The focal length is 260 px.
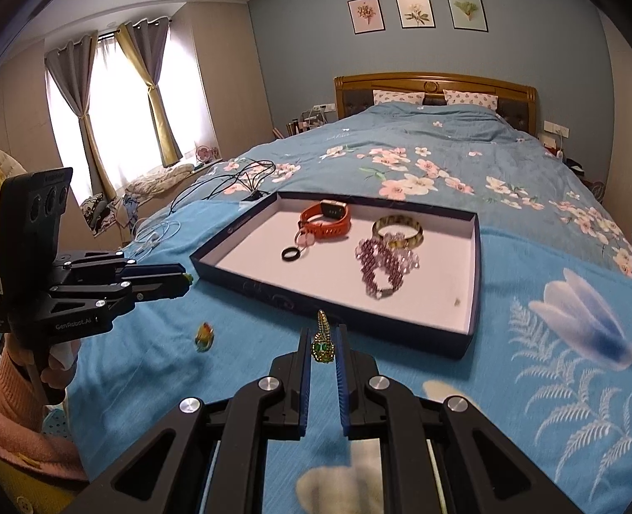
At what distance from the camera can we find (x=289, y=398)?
0.074 metres

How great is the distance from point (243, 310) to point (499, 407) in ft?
0.771

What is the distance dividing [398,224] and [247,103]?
2.773 metres

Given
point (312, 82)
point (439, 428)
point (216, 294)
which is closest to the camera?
point (439, 428)

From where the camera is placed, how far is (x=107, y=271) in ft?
0.537

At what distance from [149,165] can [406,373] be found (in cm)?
275.1

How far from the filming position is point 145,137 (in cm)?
189.7

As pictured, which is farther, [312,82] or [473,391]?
[312,82]

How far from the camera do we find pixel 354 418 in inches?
2.56

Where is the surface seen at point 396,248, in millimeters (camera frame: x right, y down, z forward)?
(88, -10, 268)

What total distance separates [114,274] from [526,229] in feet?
2.106

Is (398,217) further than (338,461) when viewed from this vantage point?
Yes

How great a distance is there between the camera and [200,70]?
177.7 cm

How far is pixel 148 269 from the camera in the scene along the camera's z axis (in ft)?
0.567

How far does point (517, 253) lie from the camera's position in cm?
22.7

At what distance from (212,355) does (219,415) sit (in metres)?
0.148

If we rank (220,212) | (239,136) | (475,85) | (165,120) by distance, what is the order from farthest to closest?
(239,136), (165,120), (475,85), (220,212)

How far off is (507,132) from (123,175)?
123.11 inches

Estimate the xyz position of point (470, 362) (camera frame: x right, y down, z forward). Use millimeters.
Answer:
(114, 76, 152)

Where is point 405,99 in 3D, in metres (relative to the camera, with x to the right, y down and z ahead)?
(0.691, -1.255, 1.656)

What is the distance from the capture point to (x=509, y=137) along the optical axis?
1.129 meters

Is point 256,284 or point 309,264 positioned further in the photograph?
point 309,264

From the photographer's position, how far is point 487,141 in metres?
1.173
